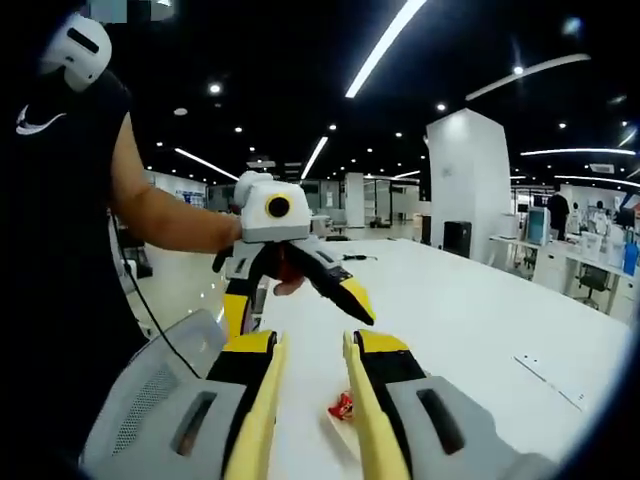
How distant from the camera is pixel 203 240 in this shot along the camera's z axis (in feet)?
1.019

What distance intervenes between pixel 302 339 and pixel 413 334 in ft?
0.938

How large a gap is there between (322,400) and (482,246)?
2989 mm

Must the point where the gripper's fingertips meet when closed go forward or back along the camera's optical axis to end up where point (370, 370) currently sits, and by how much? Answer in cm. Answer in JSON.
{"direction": "back", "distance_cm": 5.9}

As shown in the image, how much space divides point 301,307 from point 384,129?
4149 mm

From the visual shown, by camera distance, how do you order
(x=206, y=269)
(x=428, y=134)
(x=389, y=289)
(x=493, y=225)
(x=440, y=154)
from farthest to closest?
(x=206, y=269), (x=428, y=134), (x=440, y=154), (x=493, y=225), (x=389, y=289)

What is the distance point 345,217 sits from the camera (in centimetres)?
593.2

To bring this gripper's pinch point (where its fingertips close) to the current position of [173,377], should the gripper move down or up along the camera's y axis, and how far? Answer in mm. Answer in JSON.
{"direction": "down", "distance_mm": 151}

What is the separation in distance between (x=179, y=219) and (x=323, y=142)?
184.48 inches

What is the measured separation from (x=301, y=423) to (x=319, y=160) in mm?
6045

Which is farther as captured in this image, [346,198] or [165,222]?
[346,198]

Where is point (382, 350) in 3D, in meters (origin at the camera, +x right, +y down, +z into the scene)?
(0.028, 0.047, 0.080)

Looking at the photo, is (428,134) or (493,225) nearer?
(493,225)

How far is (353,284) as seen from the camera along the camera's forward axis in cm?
20.4

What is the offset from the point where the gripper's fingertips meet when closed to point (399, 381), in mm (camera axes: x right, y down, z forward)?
(18, -5, -68)

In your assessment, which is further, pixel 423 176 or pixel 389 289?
pixel 423 176

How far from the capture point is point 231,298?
0.593 ft

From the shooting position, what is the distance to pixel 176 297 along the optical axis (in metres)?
2.404

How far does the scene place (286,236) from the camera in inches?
9.30

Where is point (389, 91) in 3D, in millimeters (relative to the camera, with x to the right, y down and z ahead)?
(1047, -2166, 2358)

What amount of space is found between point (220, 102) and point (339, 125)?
2.277 meters

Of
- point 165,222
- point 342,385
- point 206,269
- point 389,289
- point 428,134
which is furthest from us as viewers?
point 206,269

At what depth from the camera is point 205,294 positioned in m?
2.609

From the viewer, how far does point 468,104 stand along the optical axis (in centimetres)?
202.3

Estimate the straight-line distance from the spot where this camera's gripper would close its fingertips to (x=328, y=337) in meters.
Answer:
0.411

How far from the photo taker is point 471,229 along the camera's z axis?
2285 millimetres

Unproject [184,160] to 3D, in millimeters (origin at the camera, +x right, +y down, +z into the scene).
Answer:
(-3699, -2267, 4764)
